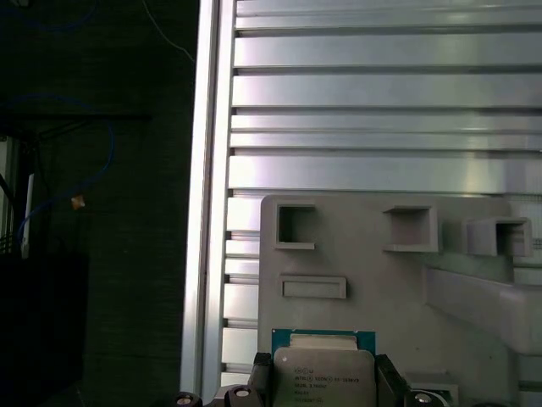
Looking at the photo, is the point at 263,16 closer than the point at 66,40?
Yes

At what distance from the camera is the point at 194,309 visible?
307 mm

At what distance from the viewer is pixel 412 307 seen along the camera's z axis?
0.285 m

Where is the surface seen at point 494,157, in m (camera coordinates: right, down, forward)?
(0.200, -0.045, 0.296)

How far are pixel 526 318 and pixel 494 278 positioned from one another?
153 mm

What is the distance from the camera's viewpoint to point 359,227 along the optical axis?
29.6 cm

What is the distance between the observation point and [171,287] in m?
1.114

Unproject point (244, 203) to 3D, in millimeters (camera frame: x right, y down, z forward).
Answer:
(-25, -4, 312)

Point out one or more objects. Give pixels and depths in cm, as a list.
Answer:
- grey fixture block (381,281): 28.9 cm
- cpu (323,384): 11.8 cm

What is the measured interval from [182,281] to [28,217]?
1.576 ft

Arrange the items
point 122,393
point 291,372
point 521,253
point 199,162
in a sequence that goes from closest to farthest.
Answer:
point 291,372
point 521,253
point 199,162
point 122,393

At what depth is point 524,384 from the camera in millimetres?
280

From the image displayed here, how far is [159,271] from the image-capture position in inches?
44.21

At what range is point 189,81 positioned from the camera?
117.4cm

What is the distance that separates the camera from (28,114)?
42.51 inches

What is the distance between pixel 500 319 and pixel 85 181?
1276 millimetres

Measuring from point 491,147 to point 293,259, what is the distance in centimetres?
20.4

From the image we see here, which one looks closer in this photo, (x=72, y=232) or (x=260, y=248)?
(x=260, y=248)
